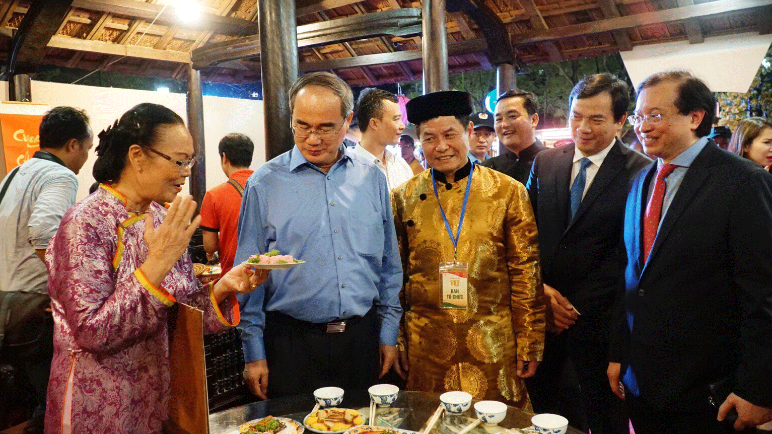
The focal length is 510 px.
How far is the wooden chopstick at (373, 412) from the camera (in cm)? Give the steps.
Edges: (373, 400), (370, 425)
Physical span ≈ 8.9 cm
Span in the image = √((373 - 370)² + (425 - 400)²) = 25 px
Distance from the camera = focal length × physical span / span in the image = 510 × 8.9 / 25 = 181.6 cm
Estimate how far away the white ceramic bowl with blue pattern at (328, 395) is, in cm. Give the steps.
Edges: (313, 394), (343, 394)
Physical span ≈ 10.8 cm
Span in the image = 343 - 313 = 30 px
Distance from the camera = focal length × physical span / span in the image = 510 × 10.8 / 30 = 183.6 cm
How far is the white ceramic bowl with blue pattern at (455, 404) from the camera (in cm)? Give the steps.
Edges: (439, 397), (472, 397)
Physical span ≈ 11.3 cm
Span in the image = 472 - 439 = 33 px
Distance from the camera = focal length × physical span / span in the image = 510 × 11.3 / 33 = 174.6 cm
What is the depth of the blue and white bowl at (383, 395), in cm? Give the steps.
Edges: (367, 390), (399, 390)
Physical span ≈ 11.2 cm
Span in the image = 399 - 367 = 32 px
Distance from the camera = focal length × physical span / span in the image = 510 × 11.2 / 32 = 178.5 cm
